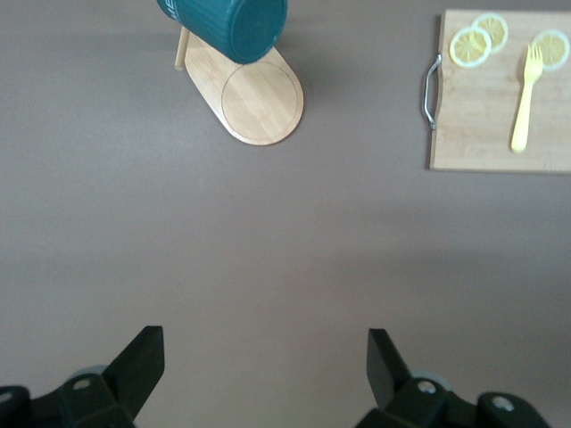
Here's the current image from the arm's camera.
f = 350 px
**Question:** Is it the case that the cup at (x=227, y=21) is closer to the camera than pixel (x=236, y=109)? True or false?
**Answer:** True

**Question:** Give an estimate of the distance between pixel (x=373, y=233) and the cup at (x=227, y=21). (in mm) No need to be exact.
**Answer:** 405

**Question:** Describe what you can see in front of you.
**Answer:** A plain grey surface holds a teal cylindrical container and a light wooden paddle with a circle marked on it near the top. At the upper right is a wooden board with a metal handle, carrying citrus slices and a pale yellow fork. My two black gripper fingers show at the bottom.

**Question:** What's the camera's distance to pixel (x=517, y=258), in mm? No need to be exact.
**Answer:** 588

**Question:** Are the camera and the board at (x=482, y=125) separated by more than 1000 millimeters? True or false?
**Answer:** False

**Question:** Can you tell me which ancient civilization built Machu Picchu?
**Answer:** The Inca

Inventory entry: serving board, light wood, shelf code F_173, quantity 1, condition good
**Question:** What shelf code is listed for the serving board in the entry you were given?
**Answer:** The serving board's shelf code is F_173.

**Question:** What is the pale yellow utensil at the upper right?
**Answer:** A fork

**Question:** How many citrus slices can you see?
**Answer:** Three

